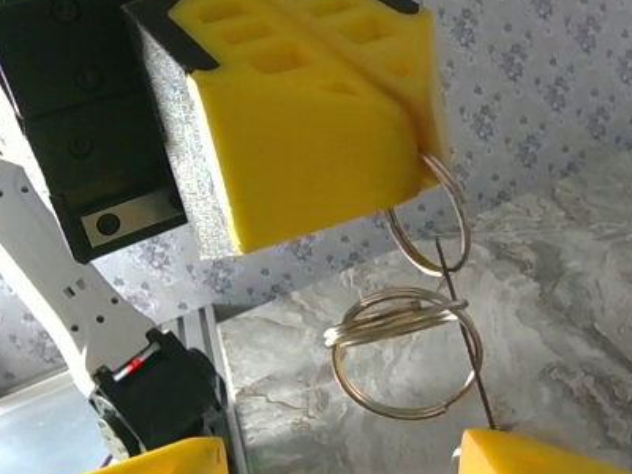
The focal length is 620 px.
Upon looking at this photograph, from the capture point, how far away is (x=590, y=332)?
549 mm

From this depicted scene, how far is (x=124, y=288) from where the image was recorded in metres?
0.779

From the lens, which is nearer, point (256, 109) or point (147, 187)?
point (256, 109)

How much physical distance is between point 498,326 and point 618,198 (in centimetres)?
26.8

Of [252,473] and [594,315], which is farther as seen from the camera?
[594,315]

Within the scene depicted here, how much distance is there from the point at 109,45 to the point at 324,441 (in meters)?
0.457

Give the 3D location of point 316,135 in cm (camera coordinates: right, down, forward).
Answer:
(0.0, -1.6, 9.8)

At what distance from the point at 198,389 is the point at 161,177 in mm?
338

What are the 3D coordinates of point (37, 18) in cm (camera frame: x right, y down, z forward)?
(-6.0, -4.7, 13.3)

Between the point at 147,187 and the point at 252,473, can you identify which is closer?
the point at 147,187

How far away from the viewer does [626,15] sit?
0.822 metres

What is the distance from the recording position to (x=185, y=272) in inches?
31.22

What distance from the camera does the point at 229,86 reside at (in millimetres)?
100

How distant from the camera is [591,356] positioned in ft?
1.718

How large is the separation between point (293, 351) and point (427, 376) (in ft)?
0.534

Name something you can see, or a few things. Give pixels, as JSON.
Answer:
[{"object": "keyring", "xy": [408, 326]}]

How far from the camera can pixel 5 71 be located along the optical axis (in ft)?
0.437

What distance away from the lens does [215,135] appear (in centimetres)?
10.3
